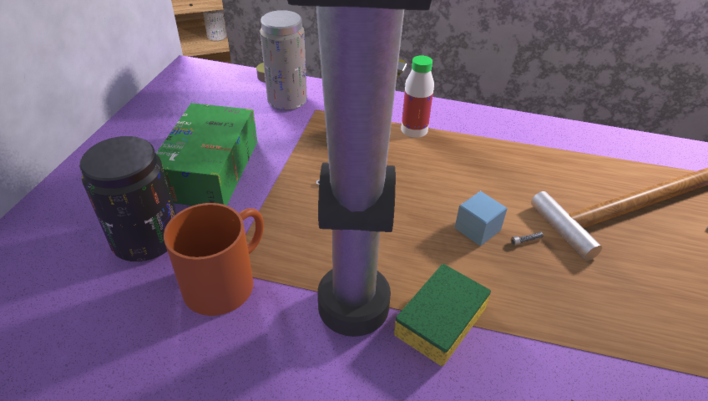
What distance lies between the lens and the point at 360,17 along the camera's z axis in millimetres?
270

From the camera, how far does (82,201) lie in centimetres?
75.0

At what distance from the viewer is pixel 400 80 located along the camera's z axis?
123.2 centimetres

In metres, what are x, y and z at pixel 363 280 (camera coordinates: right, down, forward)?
(0.010, 0.083, 0.556)

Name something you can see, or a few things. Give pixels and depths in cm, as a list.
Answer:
- mug [217,272]: 56.8 cm
- block [480,218]: 67.7 cm
- jar [128,195]: 59.5 cm
- bolt [525,238]: 70.1 cm

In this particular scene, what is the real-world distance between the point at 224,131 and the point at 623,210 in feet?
1.86

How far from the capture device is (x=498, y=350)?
590 millimetres

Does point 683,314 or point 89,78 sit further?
point 89,78

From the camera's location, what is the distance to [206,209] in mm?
611

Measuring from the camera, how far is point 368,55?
29.5 centimetres

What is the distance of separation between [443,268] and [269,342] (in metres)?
0.22

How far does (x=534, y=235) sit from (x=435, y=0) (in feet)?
1.96

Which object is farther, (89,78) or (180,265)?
(89,78)

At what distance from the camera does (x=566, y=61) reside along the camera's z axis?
109.8cm

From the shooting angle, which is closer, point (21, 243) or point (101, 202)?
point (101, 202)

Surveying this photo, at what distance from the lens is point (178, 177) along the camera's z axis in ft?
2.34

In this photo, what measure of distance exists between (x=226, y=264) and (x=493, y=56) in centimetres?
80.2

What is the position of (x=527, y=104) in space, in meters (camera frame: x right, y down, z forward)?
(0.383, -0.211, 1.185)
